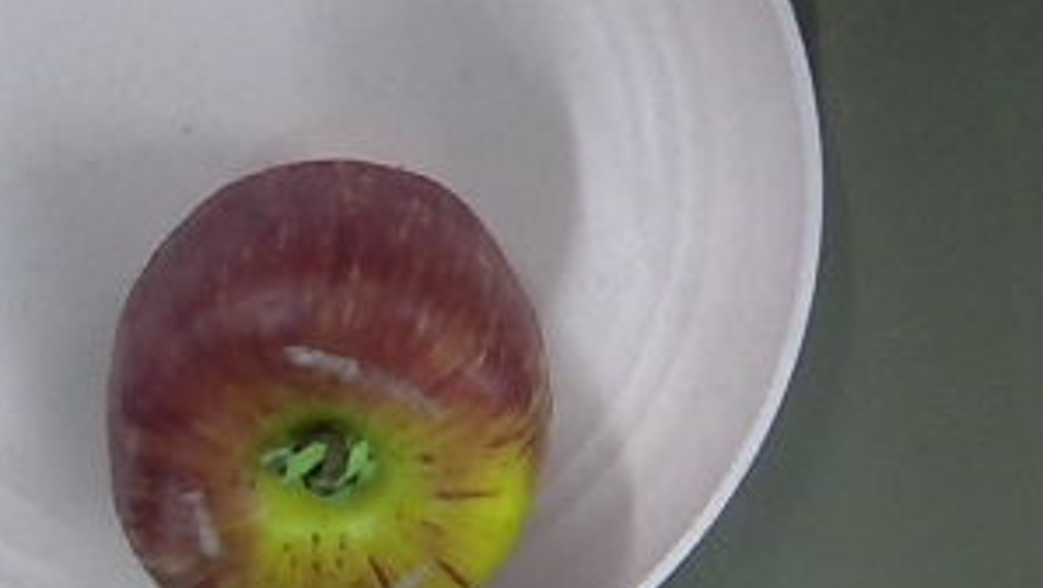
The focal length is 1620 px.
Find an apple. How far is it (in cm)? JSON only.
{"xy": [327, 386], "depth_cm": 23.1}
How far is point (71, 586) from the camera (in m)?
0.304
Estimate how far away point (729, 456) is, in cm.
28.6
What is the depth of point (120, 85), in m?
0.290
